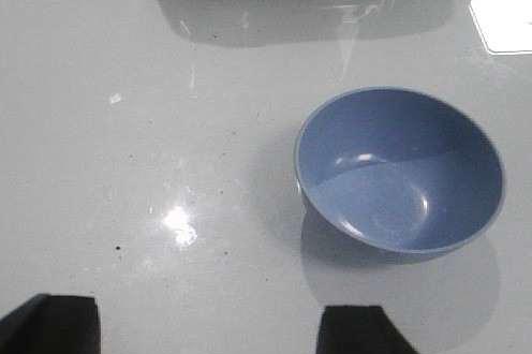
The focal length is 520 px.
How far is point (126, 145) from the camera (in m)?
0.430
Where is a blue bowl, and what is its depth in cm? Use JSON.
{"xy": [399, 170], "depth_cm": 40.4}
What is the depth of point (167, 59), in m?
0.480
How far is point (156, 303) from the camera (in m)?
0.358
